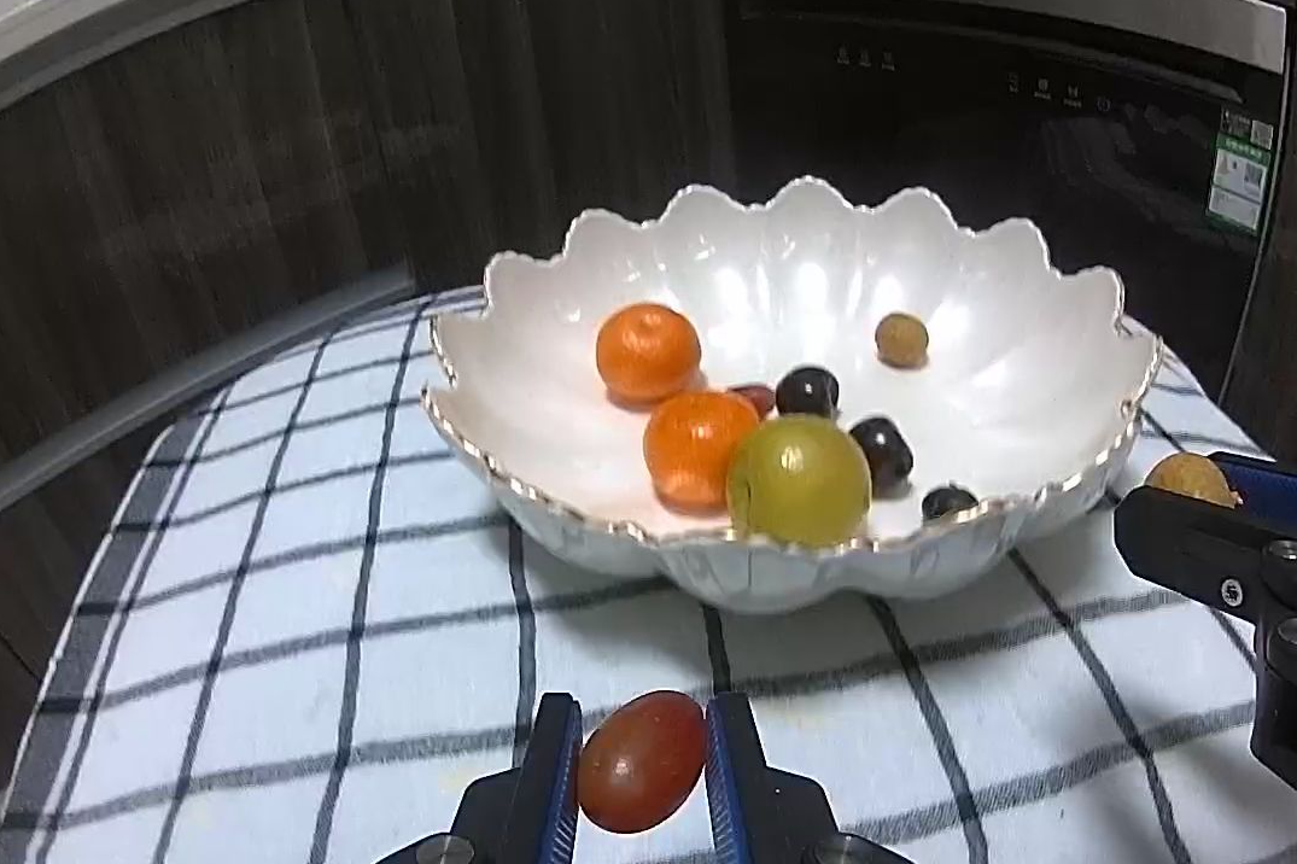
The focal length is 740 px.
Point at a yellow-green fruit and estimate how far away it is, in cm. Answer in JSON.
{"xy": [801, 476], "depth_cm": 22.2}
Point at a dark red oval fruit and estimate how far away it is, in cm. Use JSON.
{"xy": [640, 764], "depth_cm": 10.8}
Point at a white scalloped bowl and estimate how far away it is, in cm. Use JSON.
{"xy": [1022, 406], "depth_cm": 28.5}
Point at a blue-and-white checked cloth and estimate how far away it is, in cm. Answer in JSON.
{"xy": [311, 629], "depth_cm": 25.7}
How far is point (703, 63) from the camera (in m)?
0.74
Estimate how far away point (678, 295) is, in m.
0.37
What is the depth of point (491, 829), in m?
0.08
